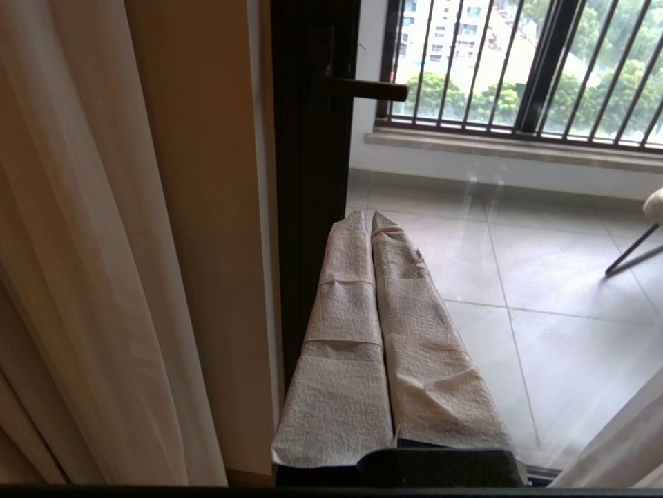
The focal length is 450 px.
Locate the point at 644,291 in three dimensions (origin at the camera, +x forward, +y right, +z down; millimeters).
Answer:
(1705, 1193, 163)

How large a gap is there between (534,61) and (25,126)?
1.96 m

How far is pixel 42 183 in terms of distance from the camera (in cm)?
46.4

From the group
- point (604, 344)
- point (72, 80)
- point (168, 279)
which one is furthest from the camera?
point (604, 344)

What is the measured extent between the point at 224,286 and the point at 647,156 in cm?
206.1

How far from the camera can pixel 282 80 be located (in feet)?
1.89

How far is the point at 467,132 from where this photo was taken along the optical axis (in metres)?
2.04

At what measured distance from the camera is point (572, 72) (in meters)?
1.89

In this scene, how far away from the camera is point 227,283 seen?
2.266 ft

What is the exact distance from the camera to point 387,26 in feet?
6.12

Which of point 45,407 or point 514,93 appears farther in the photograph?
point 514,93

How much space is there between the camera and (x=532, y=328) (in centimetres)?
156.5

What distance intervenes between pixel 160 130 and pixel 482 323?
4.341 ft

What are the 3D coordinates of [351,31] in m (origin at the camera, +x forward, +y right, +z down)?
(0.542, 0.025, -0.258)

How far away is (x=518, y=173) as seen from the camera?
2.04 meters

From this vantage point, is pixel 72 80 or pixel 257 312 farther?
pixel 257 312

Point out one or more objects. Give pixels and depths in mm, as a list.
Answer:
- door handle [368,88]: 526 mm

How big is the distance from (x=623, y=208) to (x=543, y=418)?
4.004ft
